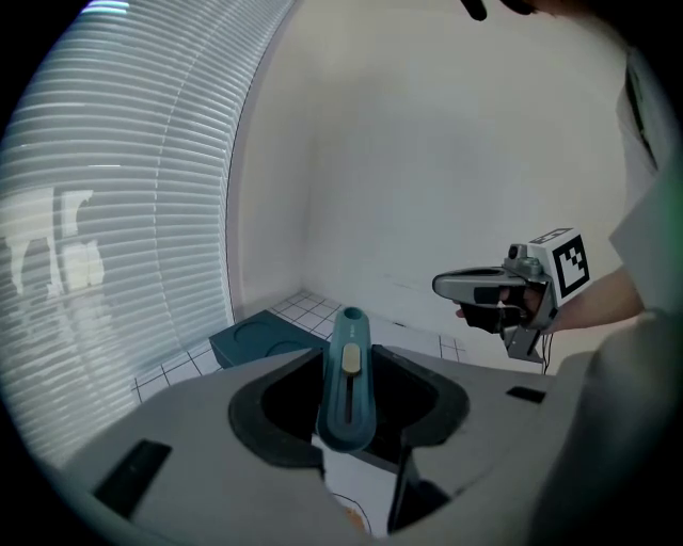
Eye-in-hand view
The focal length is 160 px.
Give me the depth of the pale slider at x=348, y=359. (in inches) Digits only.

3.6

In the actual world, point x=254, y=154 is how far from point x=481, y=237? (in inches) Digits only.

24.5

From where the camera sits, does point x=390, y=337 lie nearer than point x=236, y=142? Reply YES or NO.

NO

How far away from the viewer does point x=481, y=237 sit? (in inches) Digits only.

13.7

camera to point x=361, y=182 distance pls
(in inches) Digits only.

17.9

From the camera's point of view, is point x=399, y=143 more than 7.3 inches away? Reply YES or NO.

YES

